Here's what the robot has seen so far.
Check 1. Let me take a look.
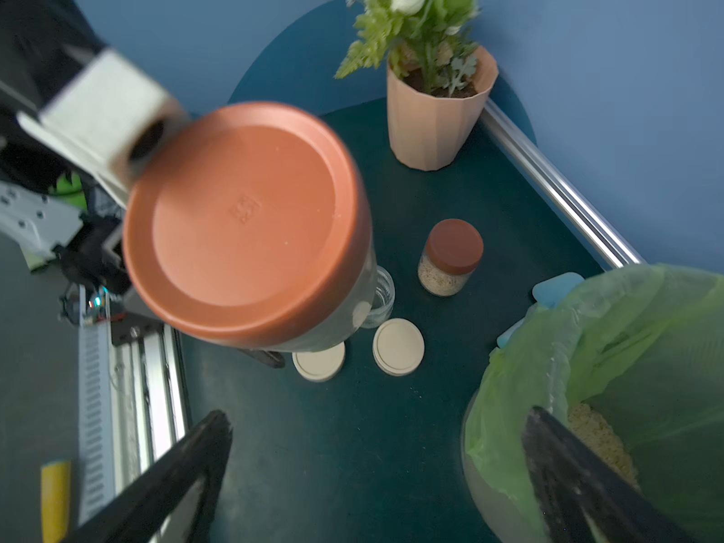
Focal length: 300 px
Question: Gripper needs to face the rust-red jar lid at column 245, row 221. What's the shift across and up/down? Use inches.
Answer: left by 1.5 in and up by 2.2 in

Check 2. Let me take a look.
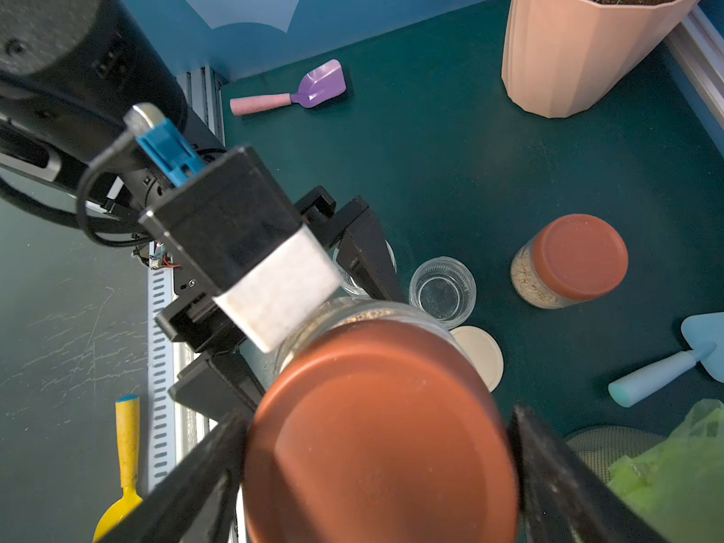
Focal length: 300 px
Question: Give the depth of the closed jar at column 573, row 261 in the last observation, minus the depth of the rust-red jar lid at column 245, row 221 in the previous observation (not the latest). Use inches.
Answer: 8.5 in

